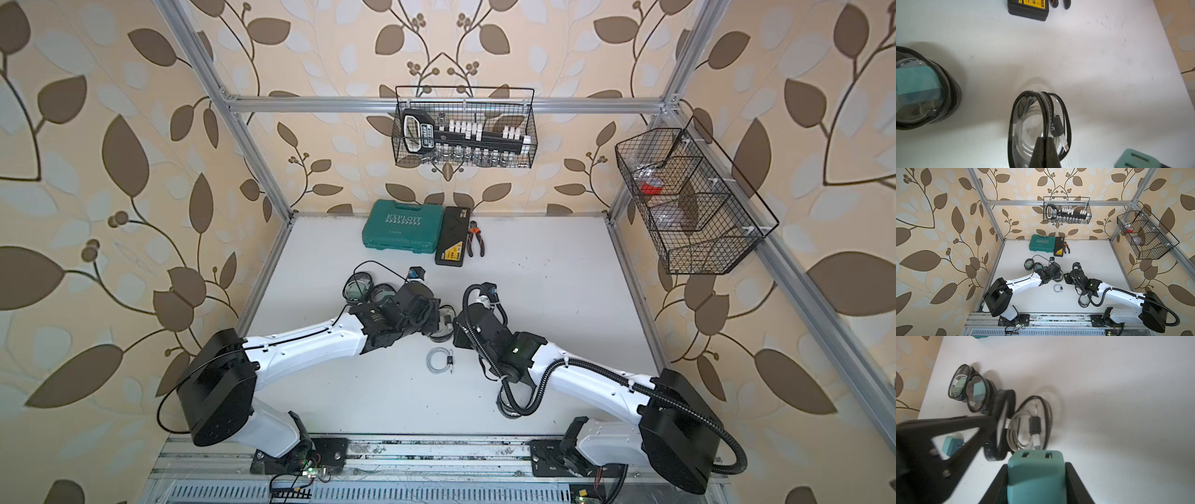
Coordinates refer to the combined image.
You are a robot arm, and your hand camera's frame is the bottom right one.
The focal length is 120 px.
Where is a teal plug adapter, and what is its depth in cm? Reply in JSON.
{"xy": [1036, 476], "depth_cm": 7.7}
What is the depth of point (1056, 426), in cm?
22.3
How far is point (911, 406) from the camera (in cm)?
52.7
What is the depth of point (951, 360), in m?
0.495
